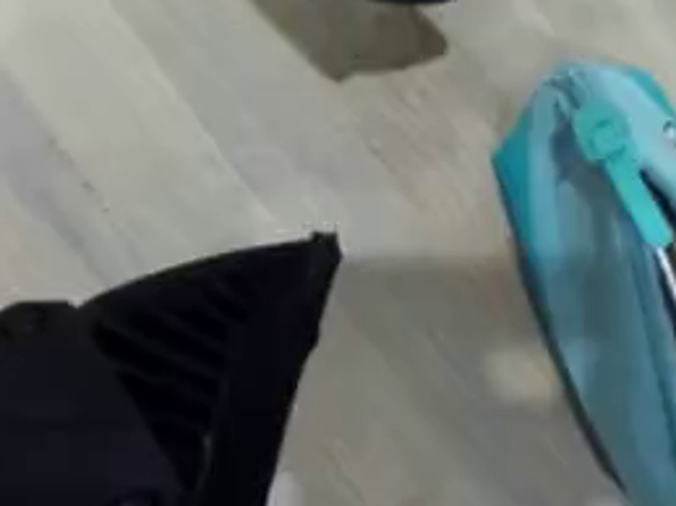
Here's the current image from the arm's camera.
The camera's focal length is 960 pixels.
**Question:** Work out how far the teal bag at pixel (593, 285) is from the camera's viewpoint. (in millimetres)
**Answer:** 340

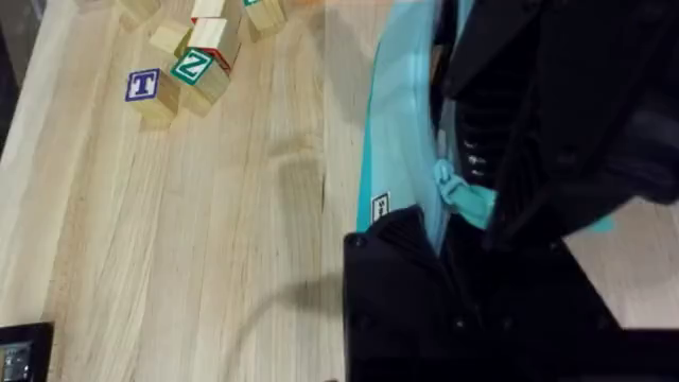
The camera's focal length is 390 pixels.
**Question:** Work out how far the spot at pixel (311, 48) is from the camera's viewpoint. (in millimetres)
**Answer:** 339

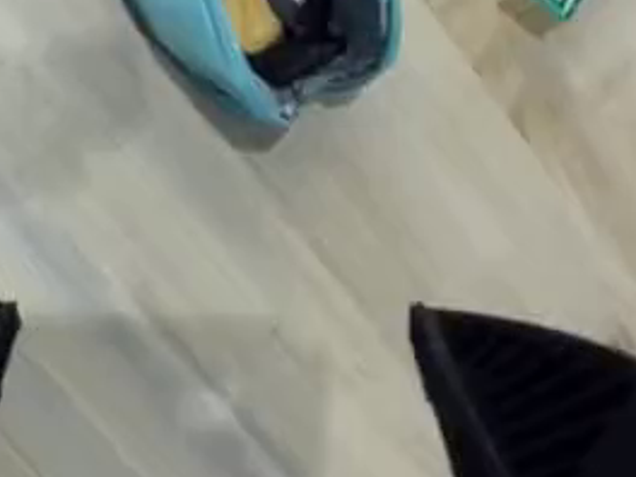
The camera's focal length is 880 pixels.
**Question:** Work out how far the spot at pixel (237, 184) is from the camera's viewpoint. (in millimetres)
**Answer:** 460

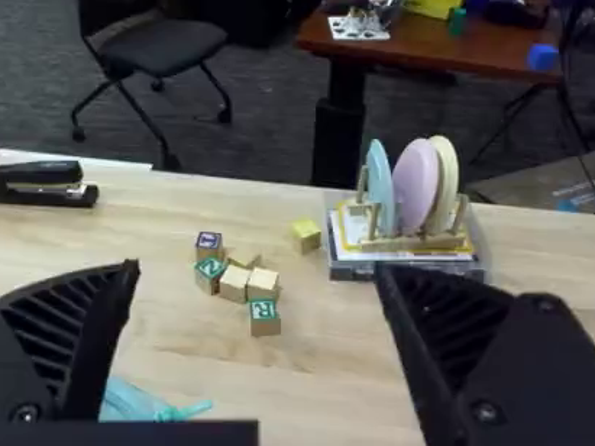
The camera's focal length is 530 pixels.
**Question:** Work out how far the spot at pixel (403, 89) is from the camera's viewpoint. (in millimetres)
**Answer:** 2889

